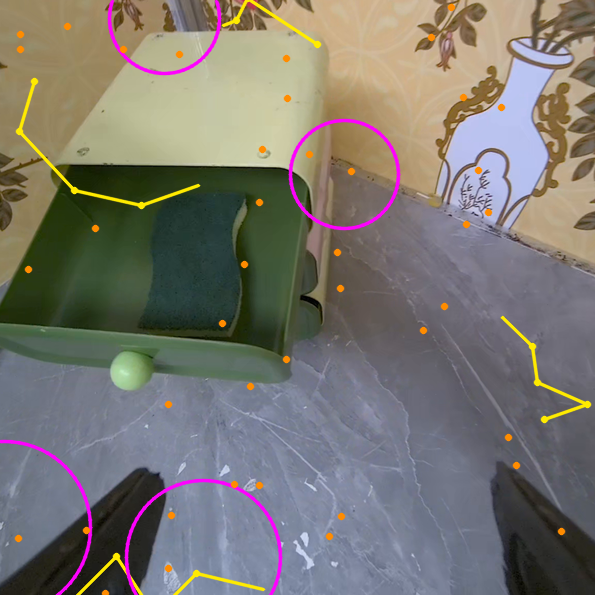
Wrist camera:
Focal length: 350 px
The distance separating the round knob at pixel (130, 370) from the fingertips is 15.9 cm.
